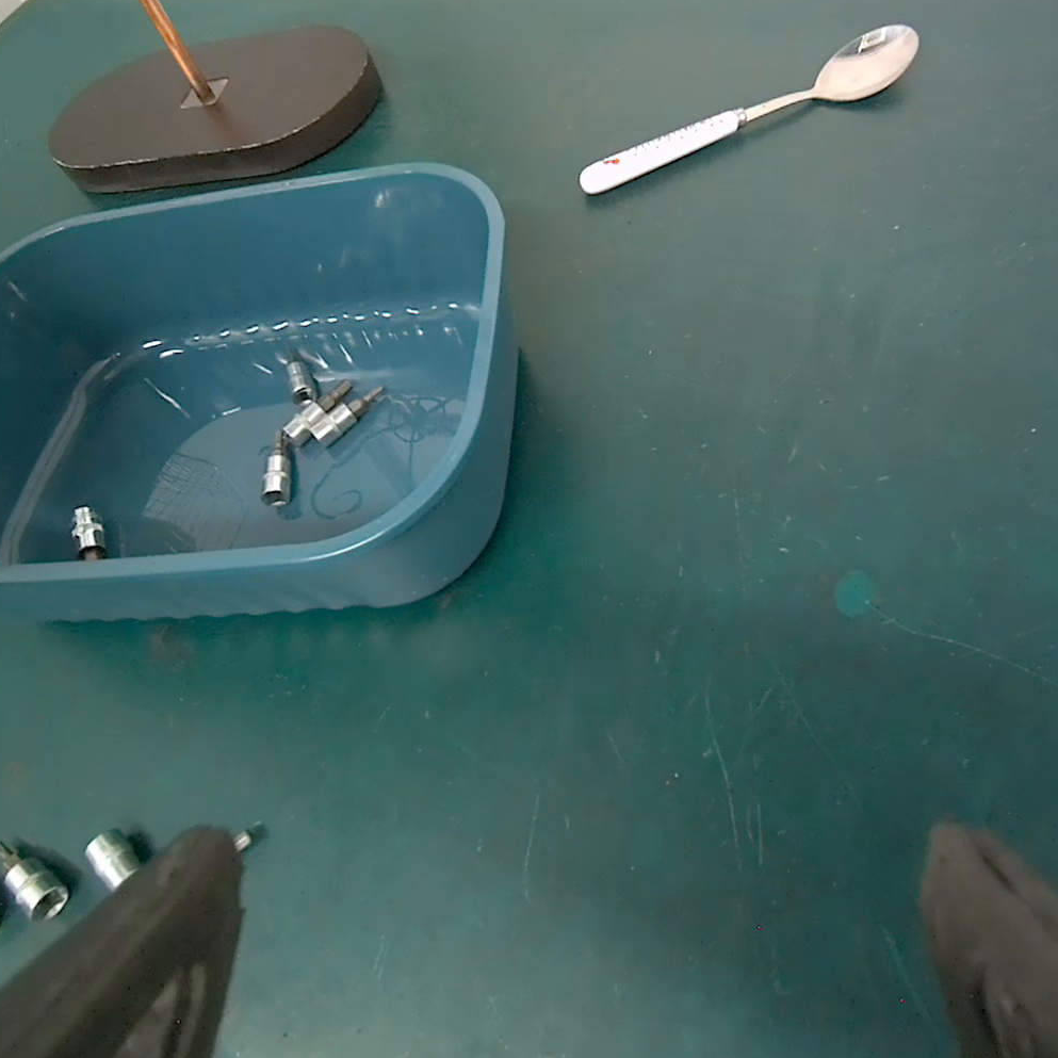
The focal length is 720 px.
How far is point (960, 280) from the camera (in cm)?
30.4
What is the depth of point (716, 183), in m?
0.36
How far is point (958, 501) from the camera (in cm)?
25.3
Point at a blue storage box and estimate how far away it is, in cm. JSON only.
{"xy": [90, 385], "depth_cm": 35.3}
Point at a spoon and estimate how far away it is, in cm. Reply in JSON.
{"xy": [871, 61], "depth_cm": 37.6}
